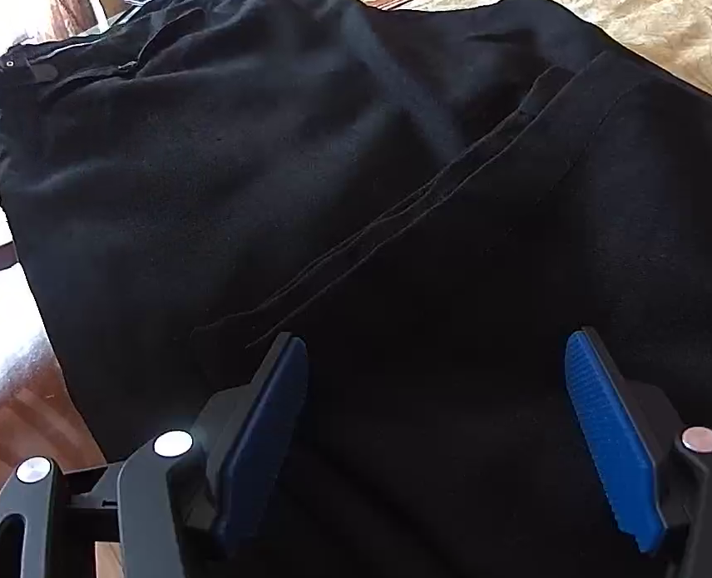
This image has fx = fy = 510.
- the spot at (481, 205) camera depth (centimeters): 14.4
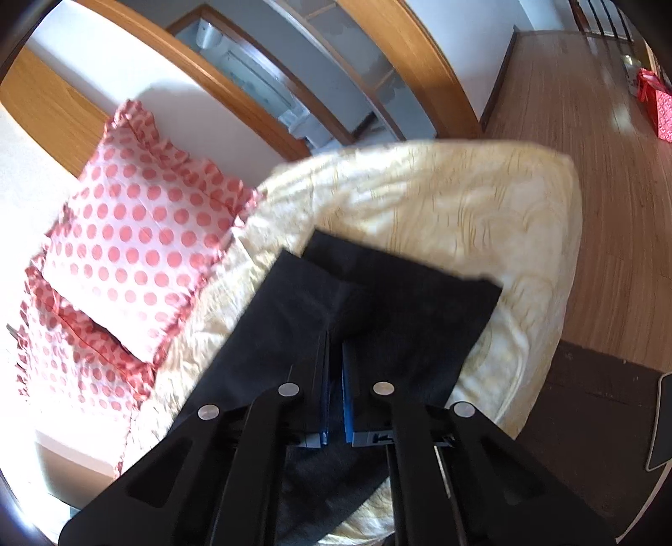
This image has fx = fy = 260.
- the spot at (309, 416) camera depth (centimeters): 6.9
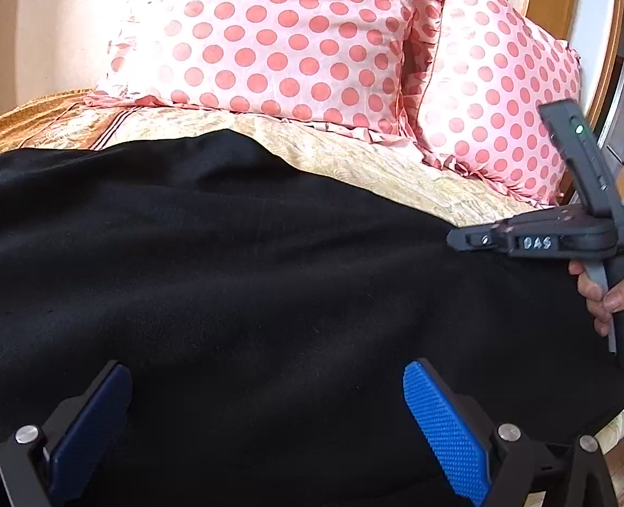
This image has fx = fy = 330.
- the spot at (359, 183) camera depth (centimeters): 32.9
